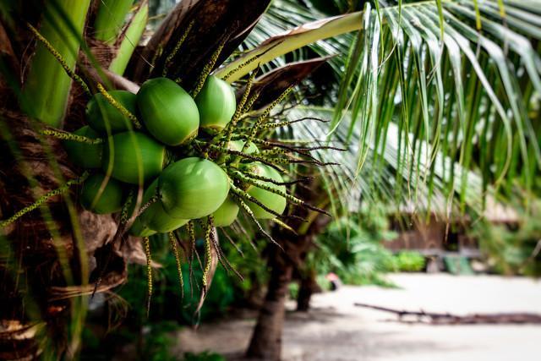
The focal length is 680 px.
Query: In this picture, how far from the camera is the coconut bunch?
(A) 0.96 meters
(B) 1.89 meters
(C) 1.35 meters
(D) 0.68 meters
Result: B
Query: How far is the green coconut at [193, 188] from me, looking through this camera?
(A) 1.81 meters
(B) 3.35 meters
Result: A
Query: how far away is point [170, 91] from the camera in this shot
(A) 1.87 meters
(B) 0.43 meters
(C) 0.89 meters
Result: A
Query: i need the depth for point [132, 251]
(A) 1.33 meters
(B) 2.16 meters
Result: B
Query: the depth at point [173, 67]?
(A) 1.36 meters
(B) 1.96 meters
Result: B
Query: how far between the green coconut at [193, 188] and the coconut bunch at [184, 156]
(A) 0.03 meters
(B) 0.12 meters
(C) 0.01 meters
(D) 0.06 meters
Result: B
